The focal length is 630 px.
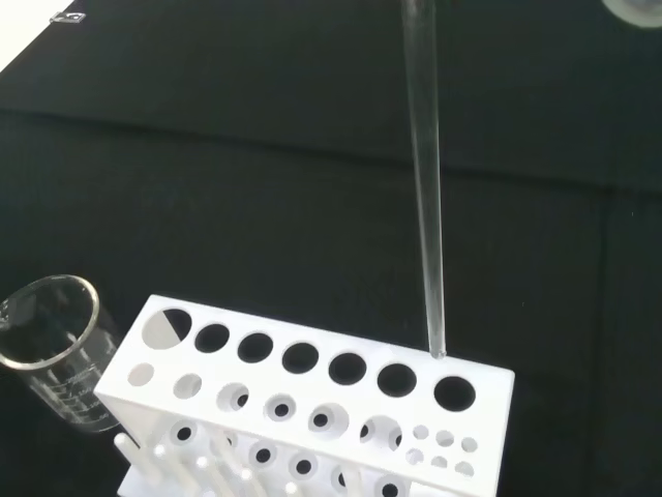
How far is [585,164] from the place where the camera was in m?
0.568

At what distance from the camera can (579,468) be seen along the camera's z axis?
1.308 feet

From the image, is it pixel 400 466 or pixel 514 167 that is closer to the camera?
pixel 400 466

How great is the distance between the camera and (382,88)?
0.674m

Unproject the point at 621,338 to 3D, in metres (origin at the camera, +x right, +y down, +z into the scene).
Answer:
(0.204, 0.063, 0.454)

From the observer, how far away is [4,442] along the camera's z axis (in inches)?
17.96

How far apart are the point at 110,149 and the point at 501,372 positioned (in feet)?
1.578

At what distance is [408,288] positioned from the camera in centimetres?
50.3

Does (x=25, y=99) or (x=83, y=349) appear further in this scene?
(x=25, y=99)

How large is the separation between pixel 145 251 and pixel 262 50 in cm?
31.3

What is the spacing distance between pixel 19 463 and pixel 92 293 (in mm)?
143

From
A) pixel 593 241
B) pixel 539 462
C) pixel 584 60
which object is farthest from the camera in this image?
pixel 584 60

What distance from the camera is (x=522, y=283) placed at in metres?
0.493

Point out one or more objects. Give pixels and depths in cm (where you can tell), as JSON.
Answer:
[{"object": "rod", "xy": [426, 176]}, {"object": "rack", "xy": [487, 415], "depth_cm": 33.3}]

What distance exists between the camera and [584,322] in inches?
18.30

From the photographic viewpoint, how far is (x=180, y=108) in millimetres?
693

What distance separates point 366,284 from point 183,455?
0.187m

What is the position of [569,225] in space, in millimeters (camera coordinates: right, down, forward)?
(194, -20, 525)
